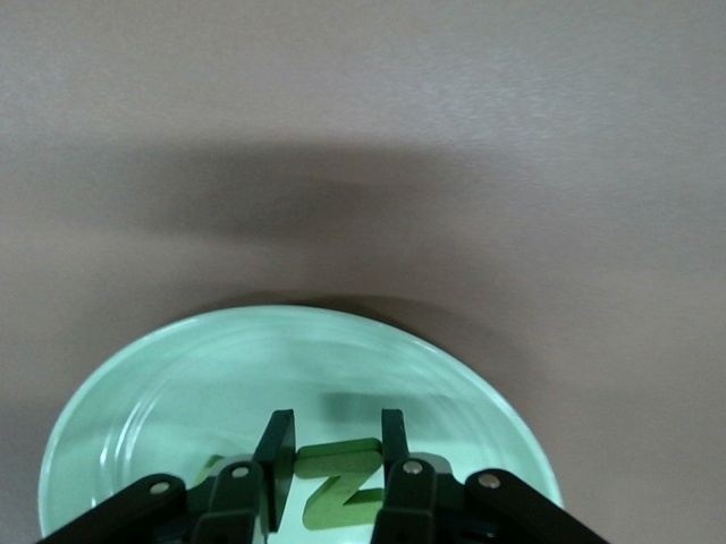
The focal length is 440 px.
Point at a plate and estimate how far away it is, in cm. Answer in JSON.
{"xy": [190, 393], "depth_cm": 17.3}
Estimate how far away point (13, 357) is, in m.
0.178
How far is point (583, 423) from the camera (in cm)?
17.1
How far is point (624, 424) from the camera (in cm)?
17.0
